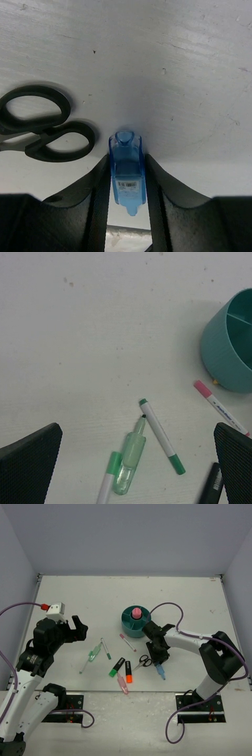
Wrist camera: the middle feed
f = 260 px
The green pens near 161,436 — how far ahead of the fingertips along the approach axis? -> Roughly 5.0 inches.
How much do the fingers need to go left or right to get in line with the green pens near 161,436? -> Close to 1.1 inches to the right.
